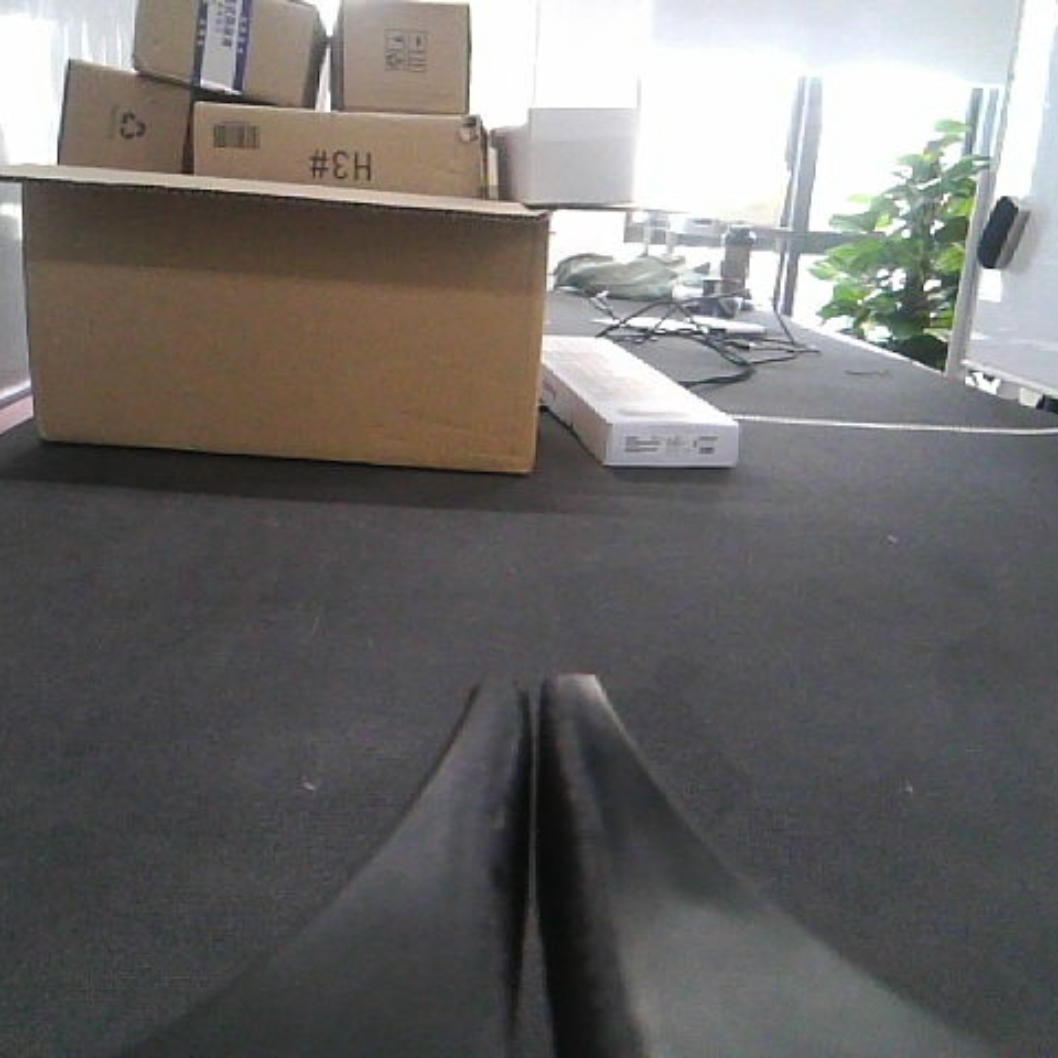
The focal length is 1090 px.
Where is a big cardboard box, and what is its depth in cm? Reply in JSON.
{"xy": [210, 314], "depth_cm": 94.5}
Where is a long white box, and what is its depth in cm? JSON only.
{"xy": [620, 406], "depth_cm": 112.3}
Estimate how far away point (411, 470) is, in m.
0.99
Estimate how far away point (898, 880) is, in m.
0.44
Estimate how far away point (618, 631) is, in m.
0.67
